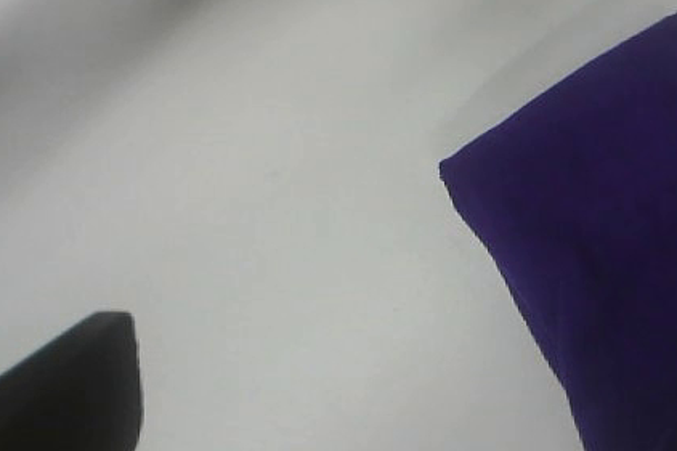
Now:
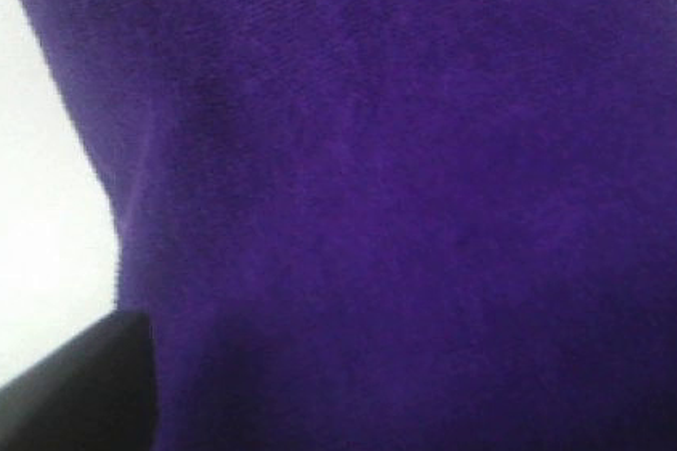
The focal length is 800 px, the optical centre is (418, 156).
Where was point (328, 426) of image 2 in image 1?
out of view
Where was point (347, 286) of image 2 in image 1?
[674, 322]
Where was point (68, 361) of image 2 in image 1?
on the gripper
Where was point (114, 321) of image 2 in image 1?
on the gripper
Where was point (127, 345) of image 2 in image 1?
on the gripper
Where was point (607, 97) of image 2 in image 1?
out of view
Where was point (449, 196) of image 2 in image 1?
out of view
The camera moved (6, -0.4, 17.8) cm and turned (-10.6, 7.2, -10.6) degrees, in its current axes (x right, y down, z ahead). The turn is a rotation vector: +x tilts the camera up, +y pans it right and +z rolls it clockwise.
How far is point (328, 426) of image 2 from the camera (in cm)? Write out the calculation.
Same point in image 1: out of view, so can't triangulate
Depth ≈ 13.2 cm
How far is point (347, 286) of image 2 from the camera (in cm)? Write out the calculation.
Same point in image 1: (674, 322)
Lens distortion: small
Corrected for the turn = (674, 322) rotated by (10.6, -7.2, 10.6) degrees = (543, 202)
Shift in x = 543 - 347 = 196 px
Pixels from centre = 543 - 418 = 125 px
Depth = (focal length · move right - pixels from centre · move ahead) / shift = (800 · 6 - 125 · 17.8) / 196 = (4800 - 2225) / 196 = 2575 / 196 = 13.1 cm
